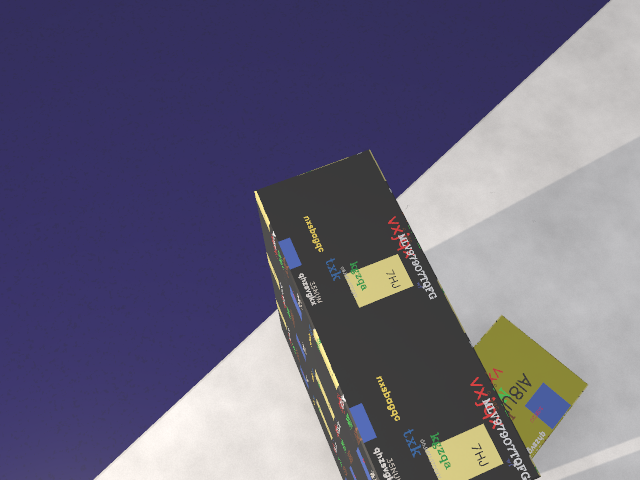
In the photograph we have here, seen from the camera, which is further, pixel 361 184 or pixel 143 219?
pixel 143 219

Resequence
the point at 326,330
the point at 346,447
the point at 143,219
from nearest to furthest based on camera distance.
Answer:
the point at 326,330 < the point at 346,447 < the point at 143,219

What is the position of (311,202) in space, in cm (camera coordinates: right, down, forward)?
(-0.4, -1.7, 29.5)

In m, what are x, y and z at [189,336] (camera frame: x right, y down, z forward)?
(-0.236, 0.175, 1.179)

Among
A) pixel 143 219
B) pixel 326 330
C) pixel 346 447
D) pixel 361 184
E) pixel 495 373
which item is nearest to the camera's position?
pixel 326 330

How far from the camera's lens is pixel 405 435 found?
0.253m

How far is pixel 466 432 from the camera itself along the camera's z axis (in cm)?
25.3

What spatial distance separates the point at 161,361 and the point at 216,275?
18.6cm

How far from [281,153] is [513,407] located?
0.964 meters

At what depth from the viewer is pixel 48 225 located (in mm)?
1272

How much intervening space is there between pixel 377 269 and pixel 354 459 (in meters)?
0.095

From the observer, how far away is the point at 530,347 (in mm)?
461

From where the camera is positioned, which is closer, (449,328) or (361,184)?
(449,328)

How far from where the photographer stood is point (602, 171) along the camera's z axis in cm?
55.4

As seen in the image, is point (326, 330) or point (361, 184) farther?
point (361, 184)

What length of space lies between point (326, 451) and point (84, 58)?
1.244 metres

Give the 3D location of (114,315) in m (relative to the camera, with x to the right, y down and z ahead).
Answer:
(-0.378, 0.139, 1.196)

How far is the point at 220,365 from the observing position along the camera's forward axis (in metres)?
0.486

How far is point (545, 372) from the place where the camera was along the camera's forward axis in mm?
454

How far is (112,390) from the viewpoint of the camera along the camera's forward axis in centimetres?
113.9

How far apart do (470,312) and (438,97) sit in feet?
3.193

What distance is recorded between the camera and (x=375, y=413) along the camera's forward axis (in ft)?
0.842

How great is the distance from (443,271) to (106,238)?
90.3 centimetres
